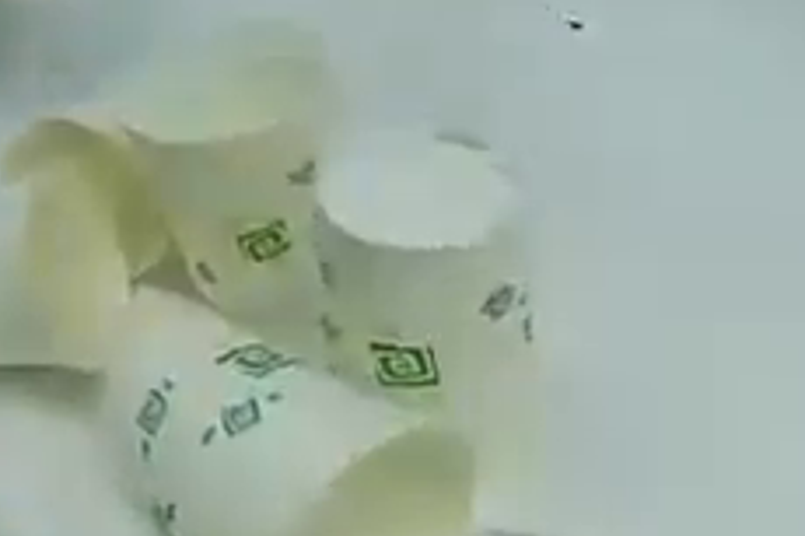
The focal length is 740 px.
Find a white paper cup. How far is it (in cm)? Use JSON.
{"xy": [421, 250], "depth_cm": 17.5}
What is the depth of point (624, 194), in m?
0.327
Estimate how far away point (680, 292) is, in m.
0.280
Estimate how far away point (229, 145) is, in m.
0.216
